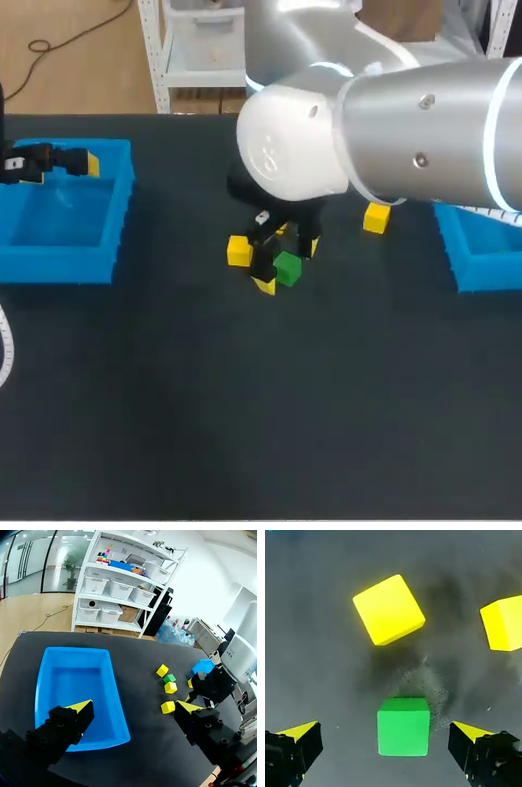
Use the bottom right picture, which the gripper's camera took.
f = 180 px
Operator: Jaw opening for the yellow cube @ (388,610)? A rough figure will do. Don't use digits.
Robot: three centimetres
Operator: In the actual world, the counter @ (285,660) is how far from the yellow cube @ (388,610)? A rough figure will do. Don't use digits.
Robot: ten centimetres
Operator: Which of the yellow cube @ (388,610) and the counter @ (285,660) is the camera farther from?
Robot: the counter
